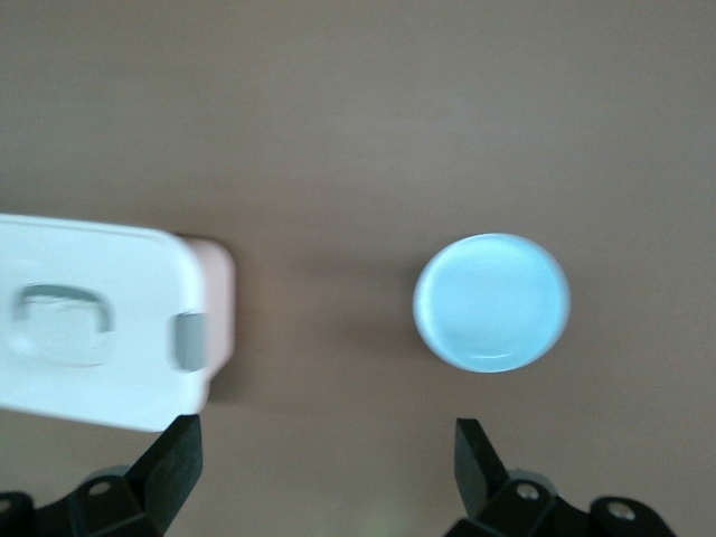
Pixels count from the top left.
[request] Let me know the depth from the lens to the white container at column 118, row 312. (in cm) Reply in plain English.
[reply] The camera is separated from the white container at column 118, row 312 by 48.6cm.
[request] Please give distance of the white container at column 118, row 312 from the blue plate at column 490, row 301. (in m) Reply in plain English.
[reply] The actual distance between the white container at column 118, row 312 and the blue plate at column 490, row 301 is close to 0.451m.
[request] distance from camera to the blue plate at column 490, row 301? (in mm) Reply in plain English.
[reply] From the viewpoint of this photo, the blue plate at column 490, row 301 is 566mm away.
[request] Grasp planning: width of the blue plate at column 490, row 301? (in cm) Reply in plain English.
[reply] Edge to edge, the blue plate at column 490, row 301 spans 19.2cm.
